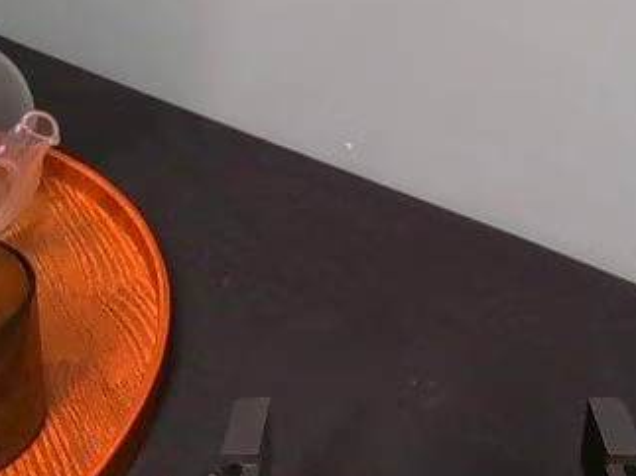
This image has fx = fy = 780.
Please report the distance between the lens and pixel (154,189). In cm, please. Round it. roughly 44 centimeters
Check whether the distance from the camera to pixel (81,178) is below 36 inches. yes
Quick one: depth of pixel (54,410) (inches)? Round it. roughly 12 inches
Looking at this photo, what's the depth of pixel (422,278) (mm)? roughly 402 millimeters
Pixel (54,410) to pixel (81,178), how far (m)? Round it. roughly 0.15 meters
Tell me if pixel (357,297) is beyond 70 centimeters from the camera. no
